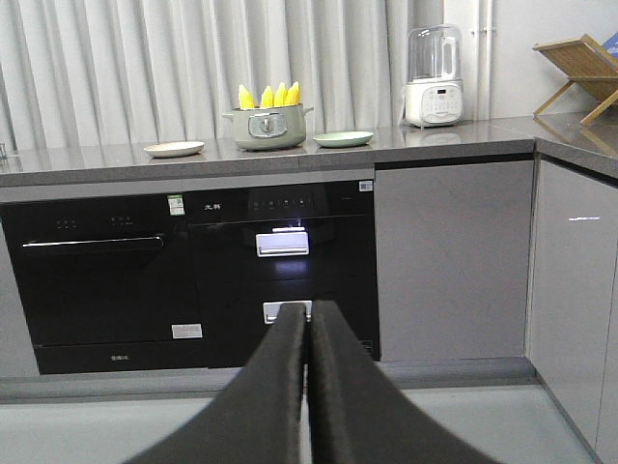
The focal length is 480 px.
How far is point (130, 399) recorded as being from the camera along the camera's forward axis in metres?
1.69

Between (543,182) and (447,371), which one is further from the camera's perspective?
(447,371)

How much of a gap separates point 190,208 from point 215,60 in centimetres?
76.3

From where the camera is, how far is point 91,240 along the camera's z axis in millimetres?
1529

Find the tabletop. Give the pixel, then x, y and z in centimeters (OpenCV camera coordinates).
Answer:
[435, 140], at (39.1, -24.4, 149.3)

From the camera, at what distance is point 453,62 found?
1.76 m

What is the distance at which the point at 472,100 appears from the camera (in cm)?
194.3

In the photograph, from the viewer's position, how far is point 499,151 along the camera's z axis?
1.39m

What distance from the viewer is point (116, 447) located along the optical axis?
1.47 meters

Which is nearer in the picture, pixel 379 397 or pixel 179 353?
pixel 379 397

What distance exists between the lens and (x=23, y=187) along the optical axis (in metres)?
1.48

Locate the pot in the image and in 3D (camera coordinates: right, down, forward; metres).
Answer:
(268, 129), at (-0.123, -0.278, 1.479)

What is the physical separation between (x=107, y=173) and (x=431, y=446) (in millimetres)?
1539

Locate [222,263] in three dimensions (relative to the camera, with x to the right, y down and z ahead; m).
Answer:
(-0.276, 0.141, 1.535)

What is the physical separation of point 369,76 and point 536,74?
0.66 m

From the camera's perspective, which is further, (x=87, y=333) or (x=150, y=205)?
(x=87, y=333)

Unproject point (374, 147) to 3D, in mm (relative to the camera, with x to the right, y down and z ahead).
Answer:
(197, -218, 1454)

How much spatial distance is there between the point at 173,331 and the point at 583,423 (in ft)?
4.00

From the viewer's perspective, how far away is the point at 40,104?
2.04 m

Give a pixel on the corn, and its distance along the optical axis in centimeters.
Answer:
[268,95], 166.2 centimeters
